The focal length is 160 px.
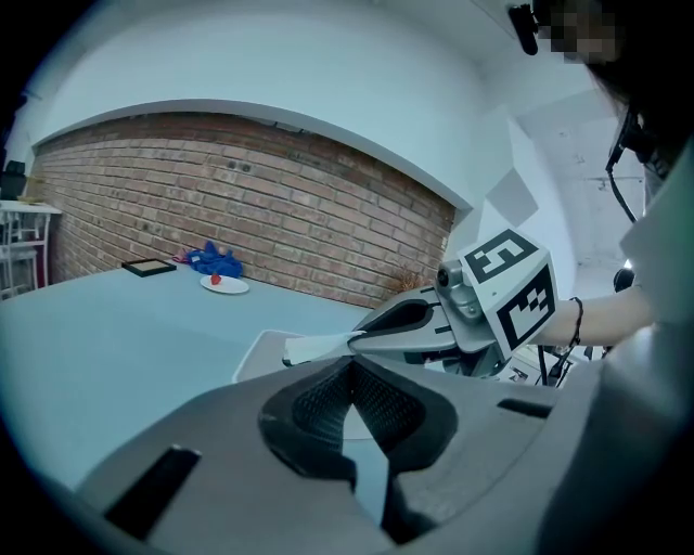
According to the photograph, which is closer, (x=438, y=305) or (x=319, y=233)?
(x=438, y=305)

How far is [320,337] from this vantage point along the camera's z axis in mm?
159

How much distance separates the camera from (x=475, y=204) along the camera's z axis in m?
0.69

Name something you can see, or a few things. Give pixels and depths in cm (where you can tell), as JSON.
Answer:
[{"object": "box", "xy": [258, 355]}, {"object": "tissue", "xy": [315, 348], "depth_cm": 15.3}]

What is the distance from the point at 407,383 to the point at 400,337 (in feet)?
0.23

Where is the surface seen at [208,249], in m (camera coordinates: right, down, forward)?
(-0.570, -0.108, 0.551)

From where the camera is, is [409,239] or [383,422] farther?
[409,239]

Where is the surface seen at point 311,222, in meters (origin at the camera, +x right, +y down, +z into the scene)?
(-0.150, -0.223, 0.656)

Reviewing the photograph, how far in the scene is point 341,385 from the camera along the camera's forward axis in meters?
0.09

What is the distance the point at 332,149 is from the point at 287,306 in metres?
0.68

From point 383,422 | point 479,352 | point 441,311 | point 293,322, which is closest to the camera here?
point 383,422

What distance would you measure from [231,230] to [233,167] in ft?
0.89

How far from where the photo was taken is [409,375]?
77mm

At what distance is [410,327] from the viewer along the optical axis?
0.462ft

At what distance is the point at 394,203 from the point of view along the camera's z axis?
2.395 feet

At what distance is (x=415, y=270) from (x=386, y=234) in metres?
0.25

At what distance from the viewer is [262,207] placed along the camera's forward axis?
1.953 ft

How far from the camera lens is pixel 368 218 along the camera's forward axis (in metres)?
0.71
